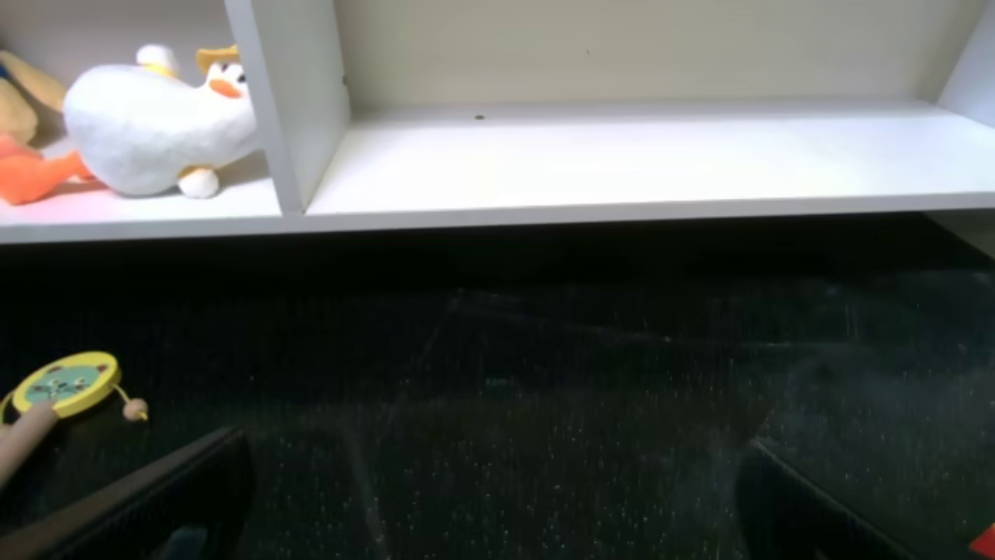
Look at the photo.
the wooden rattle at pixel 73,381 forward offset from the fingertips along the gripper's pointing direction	15.4 cm
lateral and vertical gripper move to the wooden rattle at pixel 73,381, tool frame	24.8 cm to the left, 11.5 cm down
